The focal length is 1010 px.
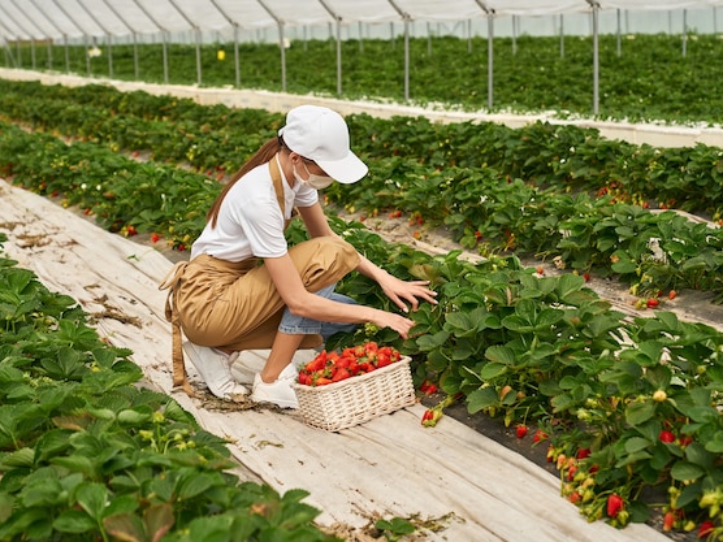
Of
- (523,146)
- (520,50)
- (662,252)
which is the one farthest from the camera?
(520,50)

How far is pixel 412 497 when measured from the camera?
3224 millimetres

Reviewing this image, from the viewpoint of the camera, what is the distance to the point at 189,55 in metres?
27.9

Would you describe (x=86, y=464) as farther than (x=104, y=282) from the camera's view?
No

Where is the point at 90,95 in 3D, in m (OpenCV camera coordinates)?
(-4.86, -3.15, 18.04)

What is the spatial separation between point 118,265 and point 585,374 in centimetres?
401

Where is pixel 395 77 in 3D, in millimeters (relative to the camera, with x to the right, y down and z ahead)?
(630, -3544, 18443)

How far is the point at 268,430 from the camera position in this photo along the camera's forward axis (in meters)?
3.82

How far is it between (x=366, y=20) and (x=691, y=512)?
11.9 meters

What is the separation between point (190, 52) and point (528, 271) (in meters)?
25.7

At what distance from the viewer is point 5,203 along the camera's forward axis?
30.0 ft

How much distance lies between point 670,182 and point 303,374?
4.02 m

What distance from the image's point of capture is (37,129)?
16132mm

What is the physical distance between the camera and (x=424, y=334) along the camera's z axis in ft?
13.1

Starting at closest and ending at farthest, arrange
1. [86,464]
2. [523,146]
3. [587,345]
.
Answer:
[86,464] < [587,345] < [523,146]

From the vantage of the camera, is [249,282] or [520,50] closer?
[249,282]

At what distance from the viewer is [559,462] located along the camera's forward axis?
3.21 m

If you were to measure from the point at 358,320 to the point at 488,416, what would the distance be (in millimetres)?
609

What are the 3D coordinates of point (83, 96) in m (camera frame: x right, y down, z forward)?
(-5.07, -3.18, 18.35)

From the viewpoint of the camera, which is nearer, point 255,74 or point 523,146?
point 523,146

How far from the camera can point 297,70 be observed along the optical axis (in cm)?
2099

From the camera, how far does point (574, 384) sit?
129 inches

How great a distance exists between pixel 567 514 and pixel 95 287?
3.83 meters
